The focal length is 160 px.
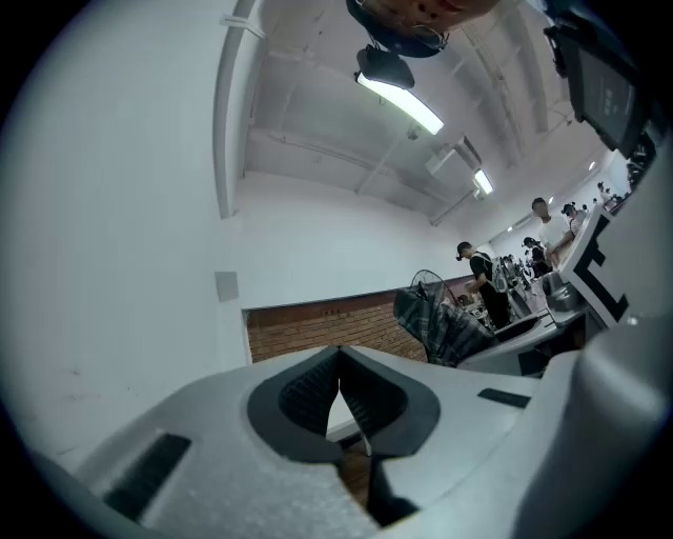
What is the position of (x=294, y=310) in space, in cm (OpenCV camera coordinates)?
(-38.9, 37.2, 141.8)

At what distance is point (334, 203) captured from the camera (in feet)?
6.865

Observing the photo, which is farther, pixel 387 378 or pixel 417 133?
pixel 417 133

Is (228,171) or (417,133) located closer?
(228,171)

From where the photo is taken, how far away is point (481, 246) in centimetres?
394.5

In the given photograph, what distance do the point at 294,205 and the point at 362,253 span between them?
0.978m

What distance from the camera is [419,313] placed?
16.5 cm

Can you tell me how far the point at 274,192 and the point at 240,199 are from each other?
42.5cm

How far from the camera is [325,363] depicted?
0.088 metres

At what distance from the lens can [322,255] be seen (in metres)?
1.615

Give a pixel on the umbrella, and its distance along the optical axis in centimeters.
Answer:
(435, 322), 14.4 centimeters

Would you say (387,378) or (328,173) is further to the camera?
(328,173)

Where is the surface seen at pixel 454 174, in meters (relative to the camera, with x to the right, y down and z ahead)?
(1.957, -1.594, 2.043)

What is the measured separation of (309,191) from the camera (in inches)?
78.07

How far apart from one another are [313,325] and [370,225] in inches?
62.55

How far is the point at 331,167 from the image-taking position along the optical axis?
200.4 cm

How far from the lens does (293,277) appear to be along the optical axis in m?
1.374

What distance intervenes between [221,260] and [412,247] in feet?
8.696
